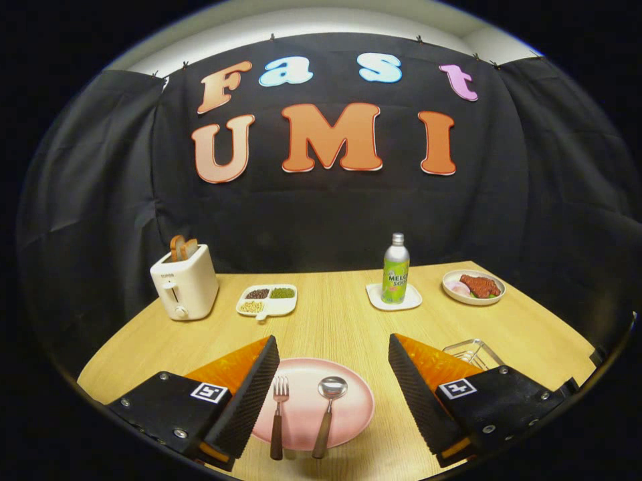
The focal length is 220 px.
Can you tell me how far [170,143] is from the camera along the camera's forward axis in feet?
2.28

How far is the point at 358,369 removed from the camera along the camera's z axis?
299 mm

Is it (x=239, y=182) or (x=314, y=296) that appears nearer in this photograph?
(x=314, y=296)

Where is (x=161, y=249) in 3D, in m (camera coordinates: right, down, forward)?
(-0.736, 0.037, 0.814)

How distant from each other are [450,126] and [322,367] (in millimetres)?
932

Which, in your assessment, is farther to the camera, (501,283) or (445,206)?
(445,206)

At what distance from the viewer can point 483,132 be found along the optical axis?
23.50 inches

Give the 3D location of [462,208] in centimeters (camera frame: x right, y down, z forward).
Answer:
(53.9, -14.7, 70.8)

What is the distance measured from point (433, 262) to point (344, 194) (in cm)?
46.0

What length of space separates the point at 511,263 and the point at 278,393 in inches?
43.16

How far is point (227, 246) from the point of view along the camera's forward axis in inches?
32.29

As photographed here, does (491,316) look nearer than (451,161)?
Yes

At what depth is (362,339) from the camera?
37.9 centimetres

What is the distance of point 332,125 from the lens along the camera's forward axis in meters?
0.65

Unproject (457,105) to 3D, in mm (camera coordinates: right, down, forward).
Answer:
(529, -629, 575)

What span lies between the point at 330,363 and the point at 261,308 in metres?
0.25

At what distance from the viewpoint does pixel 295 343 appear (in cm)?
38.2

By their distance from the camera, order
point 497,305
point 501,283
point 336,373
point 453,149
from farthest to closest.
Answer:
point 453,149 → point 501,283 → point 497,305 → point 336,373

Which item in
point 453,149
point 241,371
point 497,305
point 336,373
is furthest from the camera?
point 453,149

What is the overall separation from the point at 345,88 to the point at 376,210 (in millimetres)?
536

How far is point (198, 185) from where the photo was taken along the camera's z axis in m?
0.75

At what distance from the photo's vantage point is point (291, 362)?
29.9cm

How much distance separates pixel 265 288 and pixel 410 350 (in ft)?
1.75
